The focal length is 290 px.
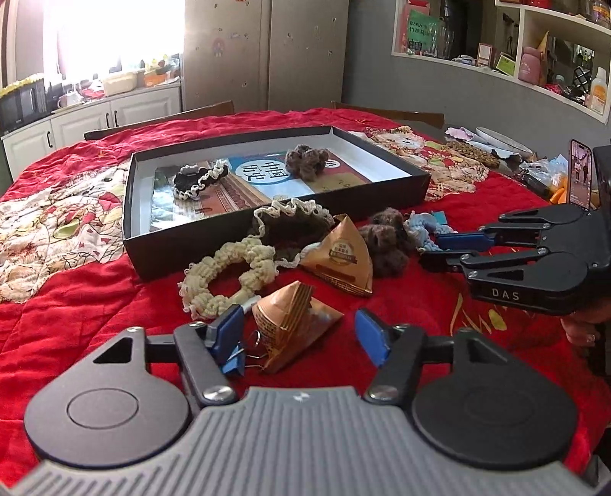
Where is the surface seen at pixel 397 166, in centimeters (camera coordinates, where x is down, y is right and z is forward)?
(-9.9, 12.4, 34.9)

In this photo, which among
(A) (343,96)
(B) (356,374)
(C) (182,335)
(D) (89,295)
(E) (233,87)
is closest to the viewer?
(C) (182,335)

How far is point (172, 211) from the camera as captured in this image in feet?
0.888

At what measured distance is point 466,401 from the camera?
0.051m

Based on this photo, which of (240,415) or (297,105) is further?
(297,105)

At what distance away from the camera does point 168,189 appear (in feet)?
1.009

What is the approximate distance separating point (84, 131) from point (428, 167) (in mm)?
1877

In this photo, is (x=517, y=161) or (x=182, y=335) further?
(x=517, y=161)

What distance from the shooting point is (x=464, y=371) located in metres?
0.063

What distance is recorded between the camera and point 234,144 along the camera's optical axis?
38.6cm

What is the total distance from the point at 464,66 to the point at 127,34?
2.150m

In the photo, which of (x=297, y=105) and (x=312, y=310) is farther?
(x=297, y=105)

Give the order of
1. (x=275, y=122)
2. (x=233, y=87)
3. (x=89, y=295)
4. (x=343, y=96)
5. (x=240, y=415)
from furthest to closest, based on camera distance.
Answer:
(x=343, y=96)
(x=233, y=87)
(x=275, y=122)
(x=89, y=295)
(x=240, y=415)

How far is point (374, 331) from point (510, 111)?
1072 millimetres

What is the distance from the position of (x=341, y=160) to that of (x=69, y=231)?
0.377 m

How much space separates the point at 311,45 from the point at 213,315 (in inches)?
62.86

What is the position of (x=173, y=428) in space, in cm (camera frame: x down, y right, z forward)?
(3.9, -2.7, 4.5)

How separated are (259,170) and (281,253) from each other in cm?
17.5

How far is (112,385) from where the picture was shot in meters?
0.055

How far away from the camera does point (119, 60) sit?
141.3cm

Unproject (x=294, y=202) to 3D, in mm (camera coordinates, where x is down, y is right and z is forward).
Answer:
(-31, -6, 220)

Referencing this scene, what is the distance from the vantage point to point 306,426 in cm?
5.0

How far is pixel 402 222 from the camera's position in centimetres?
23.1
